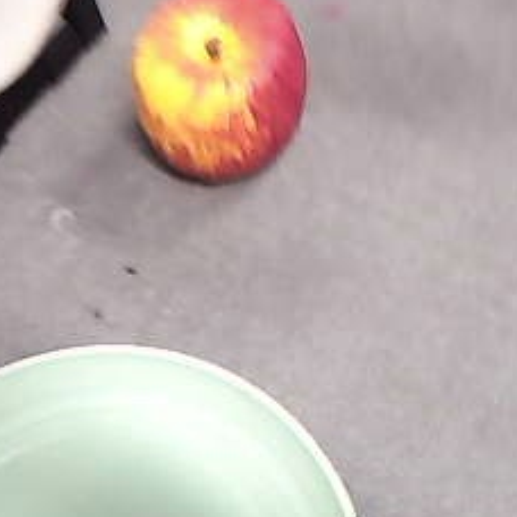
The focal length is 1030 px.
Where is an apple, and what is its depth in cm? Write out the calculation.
Position in the image: (218, 64)
Endpoints: (134, 80), (304, 80)
Size in the image = 304 - 134 = 170 px
Actual size: about 6.7 cm
Distance = focal length * actual size / size in the image = 1030 * 6.7 / 170 = 40.6 cm
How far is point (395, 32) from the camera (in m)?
0.458
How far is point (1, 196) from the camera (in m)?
0.469
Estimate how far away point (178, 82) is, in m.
0.395
